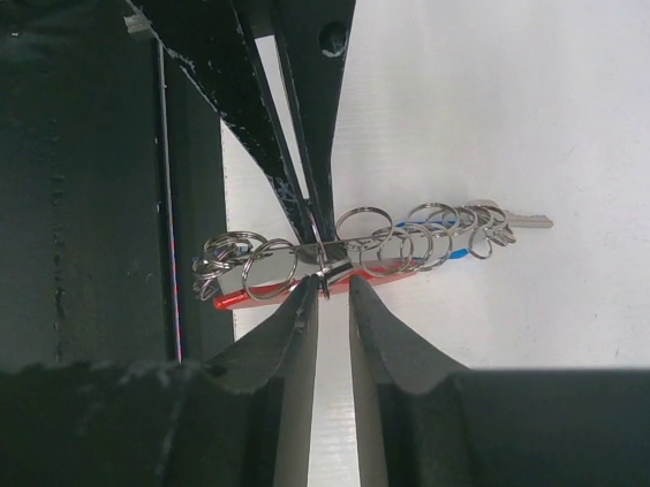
The camera is separated from pixel (x=533, y=317) by 10.4 in.
From the lens, pixel (x=599, y=206) is about 10.5 in away.
Pixel (x=95, y=240) appears at a camera distance of 10.4 in.
Pixel (x=266, y=204) is at a depth of 10.6 in.
The image puts pixel (x=195, y=238) at a depth of 10.5 in.
As the crow flies, pixel (x=195, y=238) to pixel (x=266, y=204) is 1.8 in.
